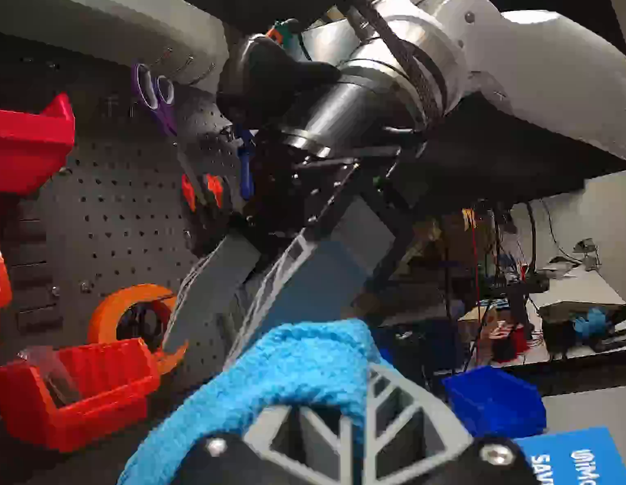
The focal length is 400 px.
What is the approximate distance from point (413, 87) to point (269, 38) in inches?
3.26

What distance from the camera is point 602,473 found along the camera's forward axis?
116 mm

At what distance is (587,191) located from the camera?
1998 mm

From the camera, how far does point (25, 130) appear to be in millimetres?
338

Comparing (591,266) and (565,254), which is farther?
(565,254)

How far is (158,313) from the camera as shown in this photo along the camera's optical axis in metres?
0.521

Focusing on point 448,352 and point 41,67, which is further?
point 448,352

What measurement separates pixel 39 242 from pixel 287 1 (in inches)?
26.25

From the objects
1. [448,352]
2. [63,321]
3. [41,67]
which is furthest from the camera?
[448,352]

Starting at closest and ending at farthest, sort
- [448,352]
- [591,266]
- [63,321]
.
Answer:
[63,321]
[448,352]
[591,266]

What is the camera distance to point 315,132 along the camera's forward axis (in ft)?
0.631

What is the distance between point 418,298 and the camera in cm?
123.9

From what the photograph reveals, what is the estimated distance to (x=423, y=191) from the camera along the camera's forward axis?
0.159 m

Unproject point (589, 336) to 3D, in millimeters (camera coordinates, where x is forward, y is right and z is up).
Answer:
(843, 657, -223)

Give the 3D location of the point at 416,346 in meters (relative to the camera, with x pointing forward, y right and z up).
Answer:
(0.606, 0.163, -0.164)

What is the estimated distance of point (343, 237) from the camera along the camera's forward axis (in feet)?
0.463

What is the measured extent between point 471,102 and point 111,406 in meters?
0.623

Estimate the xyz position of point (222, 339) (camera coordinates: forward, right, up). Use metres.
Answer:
(0.644, -0.148, -0.157)

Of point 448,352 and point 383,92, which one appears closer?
point 383,92

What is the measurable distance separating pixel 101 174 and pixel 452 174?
20.33 inches

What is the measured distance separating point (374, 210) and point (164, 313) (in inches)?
17.28

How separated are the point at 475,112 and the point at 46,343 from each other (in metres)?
0.667

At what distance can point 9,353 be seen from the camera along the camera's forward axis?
0.392 metres
